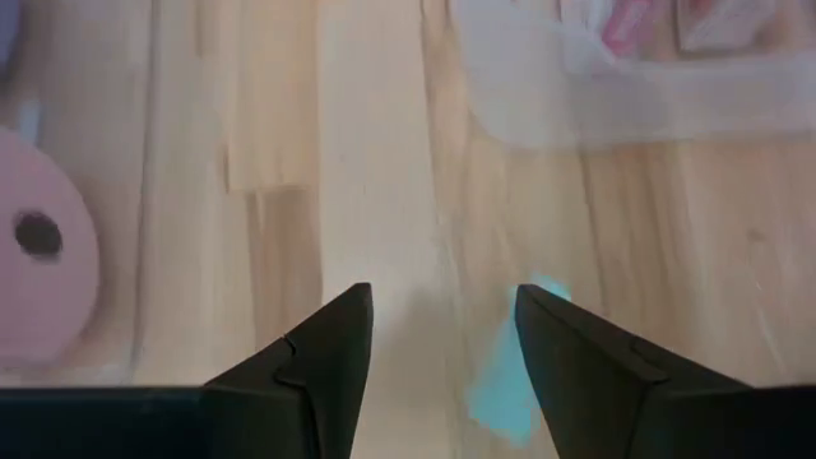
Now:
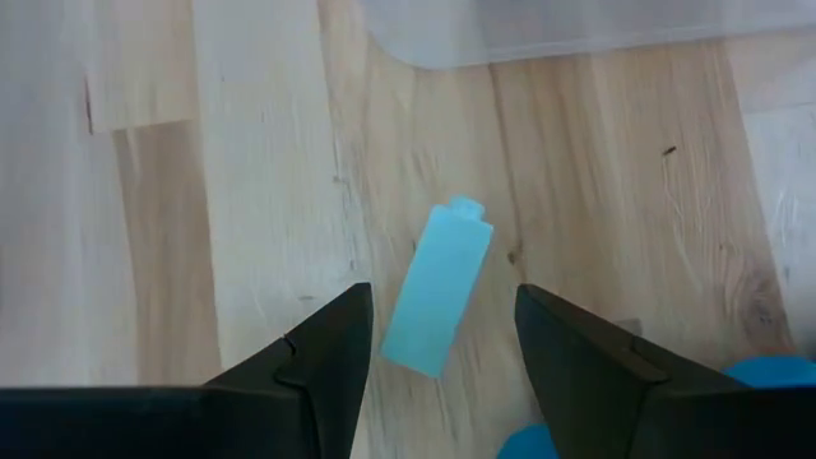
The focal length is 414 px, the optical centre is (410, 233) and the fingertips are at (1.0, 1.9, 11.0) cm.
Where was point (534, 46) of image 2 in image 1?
[622, 133]
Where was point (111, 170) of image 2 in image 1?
[241, 226]
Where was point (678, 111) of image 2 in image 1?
[765, 198]
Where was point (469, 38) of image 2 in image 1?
[560, 123]
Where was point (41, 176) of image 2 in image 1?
[184, 227]
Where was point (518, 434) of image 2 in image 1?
out of view
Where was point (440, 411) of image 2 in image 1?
out of view
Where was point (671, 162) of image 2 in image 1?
[755, 244]
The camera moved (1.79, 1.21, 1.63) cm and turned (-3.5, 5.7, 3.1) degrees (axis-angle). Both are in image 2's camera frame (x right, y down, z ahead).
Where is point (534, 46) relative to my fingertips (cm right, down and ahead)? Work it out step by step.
Match in image 1: (622, 133)
Lens distortion: small
Without the rotation = (622, 133) rotated by (3.5, -5.7, -3.1) degrees = (569, 101)
Parallax in y = 101 - 46 = 55 px
Pixels from centre = 101 - 233 = -132 px
Depth = (focal length * move down - pixels from centre * move ahead) / parallax = (414 * 1.21 - (-132) * 1.63) / 55 = (500.94 - (-215.16)) / 55 = 716.1 / 55 = 13.0 cm
Right of the camera = (x - centre x) * depth / focal length = (534 - 410) * 13.0 / 414 = 3.9 cm
Down from the camera = (y - centre y) * depth / focal length = (46 - 233) * 13.0 / 414 = -5.9 cm
Offset = (right, down, depth) - fingertips = (3.9, -5.9, 13.0) - (1.0, 1.9, 11.0) = (2.9, -7.8, 2.0) cm
Between the fingers? no
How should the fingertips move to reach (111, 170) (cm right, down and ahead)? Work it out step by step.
Match in image 1: (241, 226)
Lens distortion: small
Without the rotation = (241, 226) rotated by (3.5, -5.7, -3.1) degrees = (189, 210)
Parallax in x = 189 - 111 = 78 px
Pixels from centre = 189 - 410 = -221 px
Depth = (focal length * move right - pixels from centre * move ahead) / parallax = (414 * 1.79 - (-221) * 1.63) / 78 = (741.06 - (-360.23)) / 78 = 1101.29 / 78 = 14.1 cm
Right of the camera = (x - centre x) * depth / focal length = (111 - 410) * 14.1 / 414 = -10.2 cm
Down from the camera = (y - centre y) * depth / focal length = (170 - 233) * 14.1 / 414 = -2.1 cm
Offset = (right, down, depth) - fingertips = (-10.2, -2.1, 14.1) - (1.0, 1.9, 11.0) = (-11.2, -4.0, 3.1) cm
Between the fingers? no
